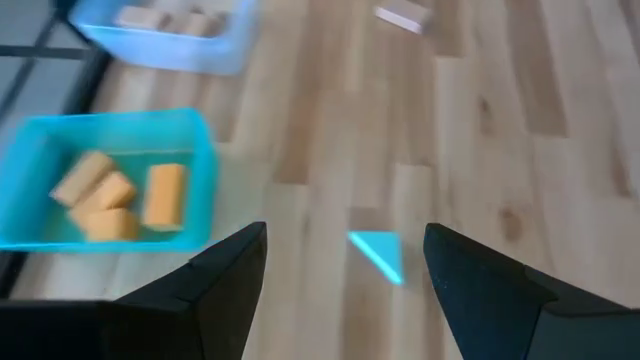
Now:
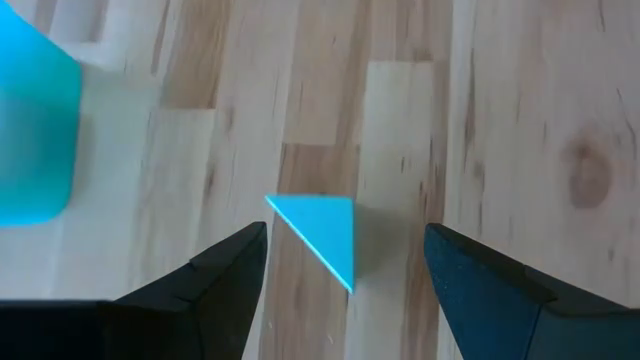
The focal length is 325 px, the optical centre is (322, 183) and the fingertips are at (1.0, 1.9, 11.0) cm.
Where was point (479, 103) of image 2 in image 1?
[455, 188]
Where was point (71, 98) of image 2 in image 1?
[216, 175]
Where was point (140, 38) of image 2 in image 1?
[258, 142]
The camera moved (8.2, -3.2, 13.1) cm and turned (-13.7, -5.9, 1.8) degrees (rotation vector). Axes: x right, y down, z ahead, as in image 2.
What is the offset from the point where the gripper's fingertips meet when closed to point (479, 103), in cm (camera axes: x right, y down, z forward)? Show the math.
Same point in image 1: (455, 188)
Lens distortion: small
With the camera's turn undone = (455, 188) rotated by (13.7, 5.9, -1.8) degrees = (499, 102)
Shift in x = 499 - 479 = 20 px
Pixels from centre = 499 - 322 = 177 px
Depth = (focal length · move right - pixels from centre · move ahead) / shift = (325 · 8.2 - 177 · 13.1) / 20 = (2665 - 2318.7) / 20 = 346.3 / 20 = 17.3 cm
Right of the camera = (x - centre x) · depth / focal length = (479 - 322) · 17.3 / 325 = 8.4 cm
Down from the camera = (y - centre y) · depth / focal length = (103 - 183) · 17.3 / 325 = -4.3 cm
From the fingertips = (right, down, depth) - fingertips = (8.4, -4.3, 17.3) - (1.0, 1.9, 11.0) = (7.4, -6.2, 6.3) cm
Would the fingertips close on that exact spot? no
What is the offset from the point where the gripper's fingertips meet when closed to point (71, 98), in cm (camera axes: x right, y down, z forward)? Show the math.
Same point in image 1: (216, 175)
Lens distortion: small
With the camera's turn undone = (216, 175) rotated by (13.7, 5.9, -1.8) degrees = (248, 99)
Shift in x = 248 - 71 = 177 px
Pixels from centre = 248 - 322 = -74 px
Depth = (focal length · move right - pixels from centre · move ahead) / shift = (325 · 8.2 - (-74) · 13.1) / 177 = (2665 - (-969.4)) / 177 = 3634.4 / 177 = 20.5 cm
Right of the camera ≈ -16.1 cm
Down from the camera ≈ -5.4 cm
From the fingertips = (right, down, depth) - fingertips = (-16.1, -5.4, 20.5) - (1.0, 1.9, 11.0) = (-17.1, -7.3, 9.5) cm
Would the fingertips close on that exact spot? no
